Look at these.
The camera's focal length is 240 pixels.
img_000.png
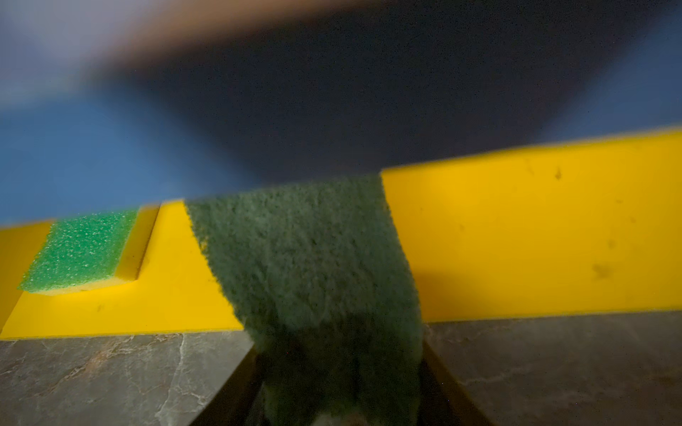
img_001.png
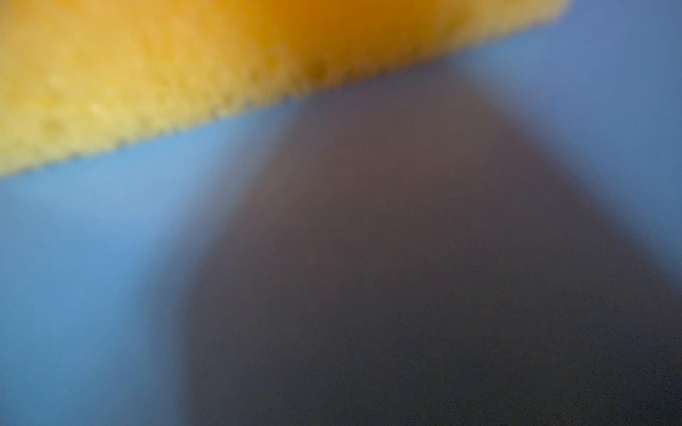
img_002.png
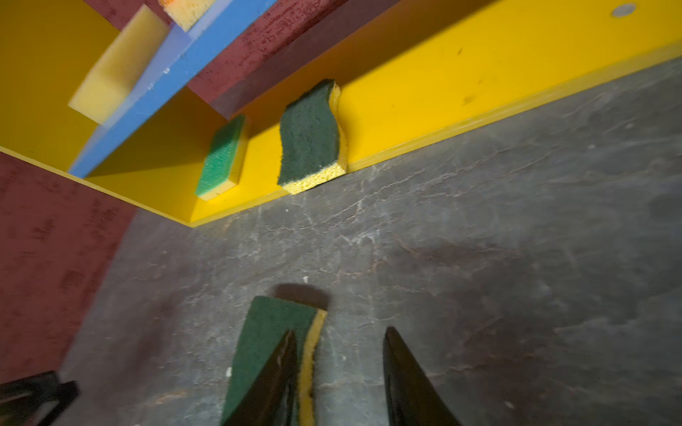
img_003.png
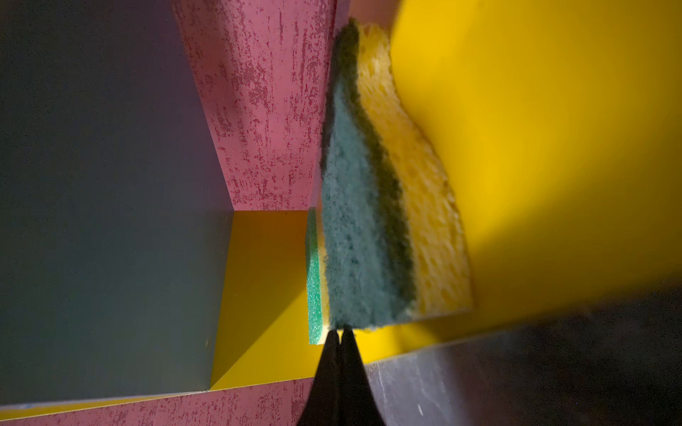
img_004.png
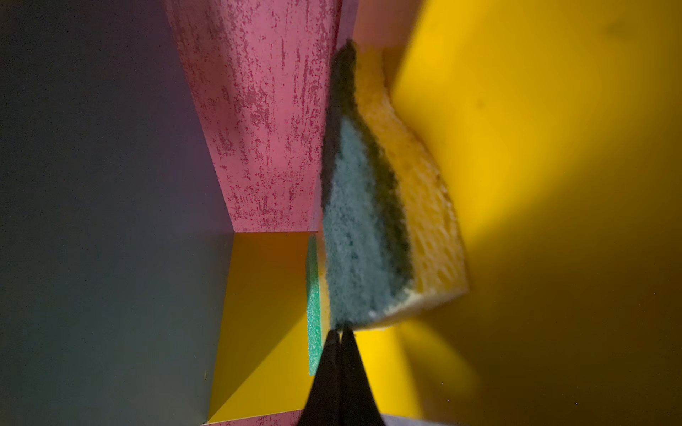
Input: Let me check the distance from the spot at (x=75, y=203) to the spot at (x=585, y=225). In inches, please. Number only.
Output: 5.8
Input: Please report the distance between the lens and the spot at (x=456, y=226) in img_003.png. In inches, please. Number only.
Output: 2.5
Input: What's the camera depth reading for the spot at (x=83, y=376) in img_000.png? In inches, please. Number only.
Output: 6.0
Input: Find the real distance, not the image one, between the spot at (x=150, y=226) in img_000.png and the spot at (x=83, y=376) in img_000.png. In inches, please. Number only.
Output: 3.7
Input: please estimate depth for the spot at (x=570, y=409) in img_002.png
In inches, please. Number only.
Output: 4.0
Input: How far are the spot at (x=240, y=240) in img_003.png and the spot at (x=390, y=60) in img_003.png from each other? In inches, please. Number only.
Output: 11.5
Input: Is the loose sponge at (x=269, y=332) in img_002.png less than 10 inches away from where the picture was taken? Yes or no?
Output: yes
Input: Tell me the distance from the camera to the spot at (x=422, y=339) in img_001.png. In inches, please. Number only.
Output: 1.6
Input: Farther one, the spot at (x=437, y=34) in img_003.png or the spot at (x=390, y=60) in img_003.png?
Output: spot at (x=390, y=60) in img_003.png
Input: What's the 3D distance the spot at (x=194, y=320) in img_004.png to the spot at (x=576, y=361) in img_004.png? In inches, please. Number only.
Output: 9.4
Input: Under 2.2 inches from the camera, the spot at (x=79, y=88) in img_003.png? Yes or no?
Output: no
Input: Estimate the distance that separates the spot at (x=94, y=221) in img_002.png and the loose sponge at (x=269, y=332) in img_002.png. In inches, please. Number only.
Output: 24.6
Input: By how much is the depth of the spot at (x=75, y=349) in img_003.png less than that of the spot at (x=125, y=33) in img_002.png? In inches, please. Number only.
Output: 5.7
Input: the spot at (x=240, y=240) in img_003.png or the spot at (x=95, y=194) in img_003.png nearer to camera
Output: spot at (x=95, y=194) in img_003.png
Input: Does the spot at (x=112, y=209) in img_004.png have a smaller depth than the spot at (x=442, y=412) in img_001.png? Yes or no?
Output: no
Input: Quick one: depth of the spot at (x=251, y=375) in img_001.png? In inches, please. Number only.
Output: 1.5
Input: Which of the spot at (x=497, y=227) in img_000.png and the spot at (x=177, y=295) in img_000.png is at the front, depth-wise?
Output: spot at (x=497, y=227) in img_000.png
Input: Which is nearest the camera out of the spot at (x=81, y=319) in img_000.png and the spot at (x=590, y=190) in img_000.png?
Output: spot at (x=590, y=190) in img_000.png
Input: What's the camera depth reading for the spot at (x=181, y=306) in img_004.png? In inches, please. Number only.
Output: 7.1
